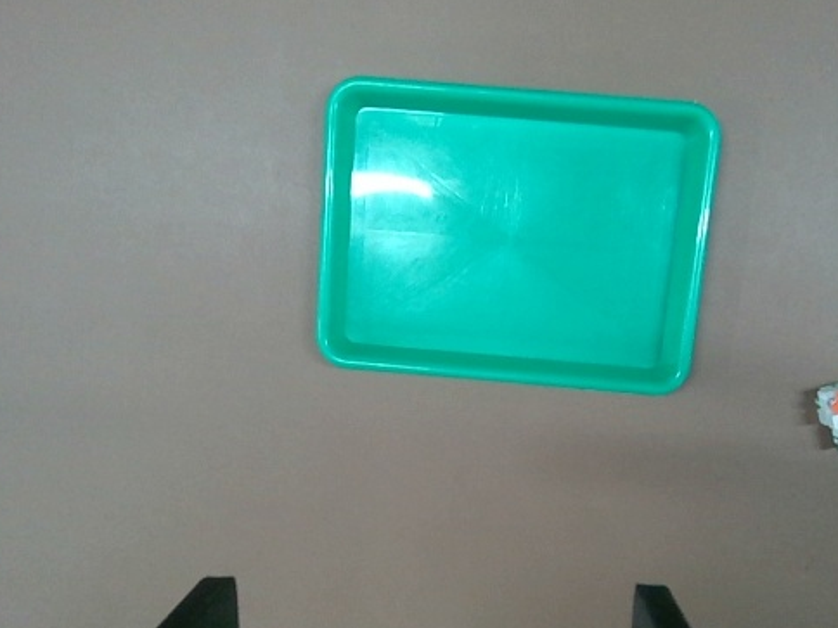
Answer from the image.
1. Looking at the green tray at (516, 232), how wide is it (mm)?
336 mm
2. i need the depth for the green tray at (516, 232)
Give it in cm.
61.0 cm
